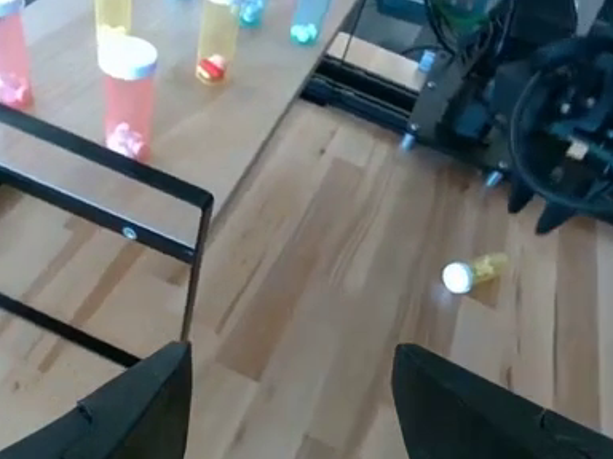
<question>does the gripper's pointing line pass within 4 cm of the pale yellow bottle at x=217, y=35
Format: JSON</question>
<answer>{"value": false}</answer>
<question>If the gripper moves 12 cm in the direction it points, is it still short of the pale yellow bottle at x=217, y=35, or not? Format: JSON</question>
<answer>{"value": true}</answer>
